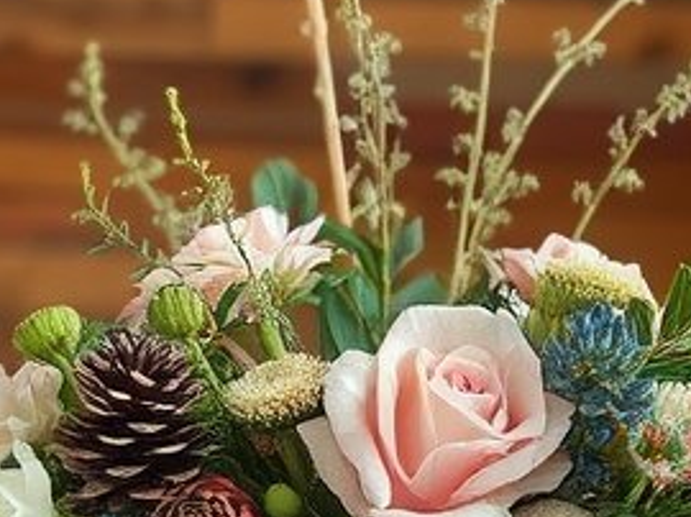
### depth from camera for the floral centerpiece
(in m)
The distance from the camera to the floral centerpiece is 1.29 m.

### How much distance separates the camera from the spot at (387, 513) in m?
From the viewpoint of this photo, the spot at (387, 513) is 1.29 m away.

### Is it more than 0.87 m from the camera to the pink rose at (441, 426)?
Yep

